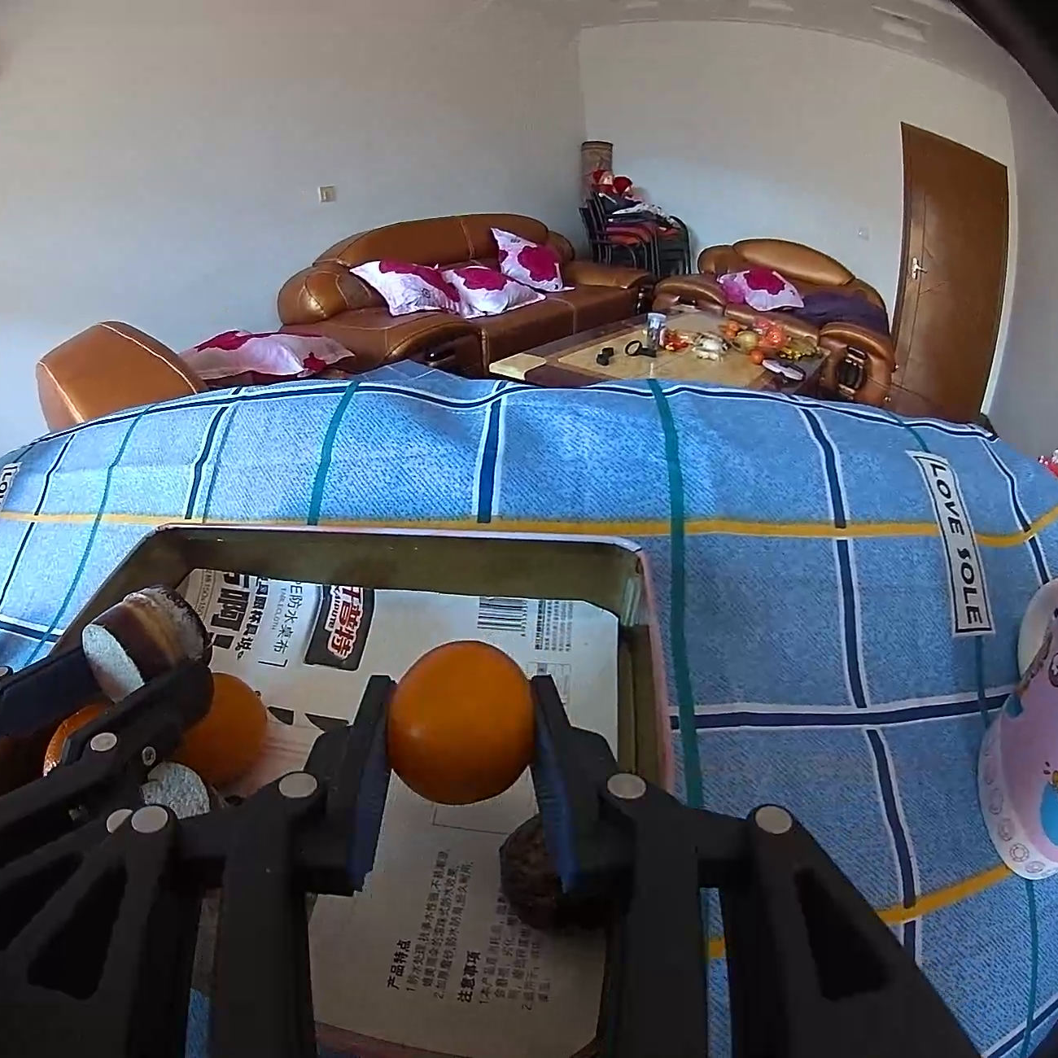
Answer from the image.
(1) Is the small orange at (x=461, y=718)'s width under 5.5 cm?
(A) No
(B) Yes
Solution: B
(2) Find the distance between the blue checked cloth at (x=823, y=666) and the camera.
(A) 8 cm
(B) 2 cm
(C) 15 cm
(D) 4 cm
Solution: C
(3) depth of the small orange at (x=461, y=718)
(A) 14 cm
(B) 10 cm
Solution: B
